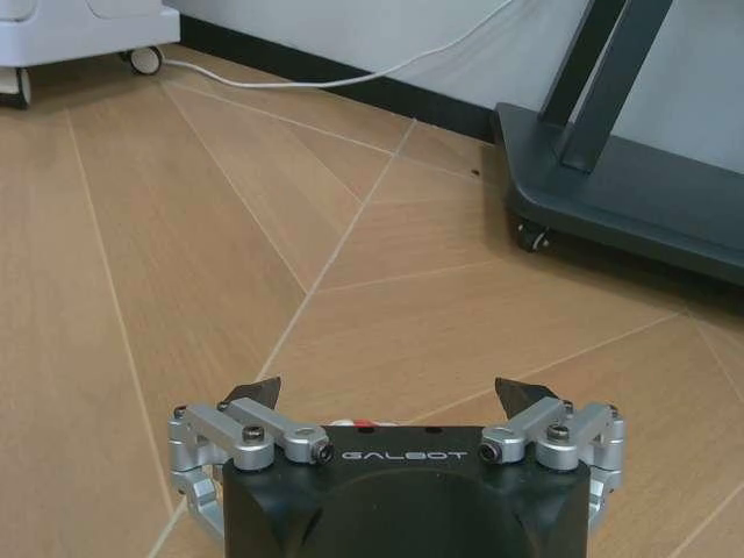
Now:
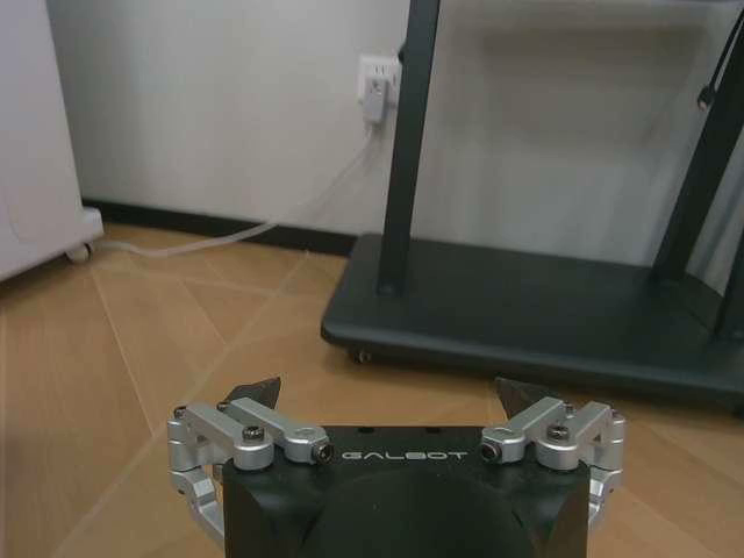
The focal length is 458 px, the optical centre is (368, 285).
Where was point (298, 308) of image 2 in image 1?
[429, 176]
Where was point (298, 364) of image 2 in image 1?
[455, 238]
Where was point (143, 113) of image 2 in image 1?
out of view
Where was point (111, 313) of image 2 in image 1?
[203, 137]
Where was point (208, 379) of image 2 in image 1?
[353, 236]
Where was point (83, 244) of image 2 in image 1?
[152, 49]
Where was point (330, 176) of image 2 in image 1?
[471, 21]
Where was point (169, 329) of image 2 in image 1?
[282, 169]
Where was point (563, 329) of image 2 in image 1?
out of view
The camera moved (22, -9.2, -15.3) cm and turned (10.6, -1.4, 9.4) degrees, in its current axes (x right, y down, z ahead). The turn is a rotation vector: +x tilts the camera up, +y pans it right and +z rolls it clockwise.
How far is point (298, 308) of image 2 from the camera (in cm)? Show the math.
Match in image 1: (429, 176)
Lens distortion: small
With the camera's turn undone = (429, 176) rotated by (-10.6, 1.4, -9.4) degrees = (427, 253)
Disparity in x = 427 - 298 = 129 px
Pixels from centre = 427 - 368 = 59 px
Depth = (focal length * move right - pixels from centre * move ahead) / disparity = (458 * 22 - 59 * (-15.3)) / 129 = (10076 - (-902.7)) / 129 = 10978.7 / 129 = 85.1 cm
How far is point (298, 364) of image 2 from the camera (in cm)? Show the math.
Match in image 1: (455, 238)
Lens distortion: small
With the camera's turn undone = (455, 238) rotated by (-10.6, 1.4, -9.4) degrees = (464, 308)
Disparity in x = 464 - 298 = 166 px
Pixels from centre = 464 - 368 = 96 px
Depth = (focal length * move right - pixels from centre * move ahead) / disparity = (458 * 22 - 96 * (-15.3)) / 166 = (10076 - (-1468.8)) / 166 = 11544.8 / 166 = 69.5 cm
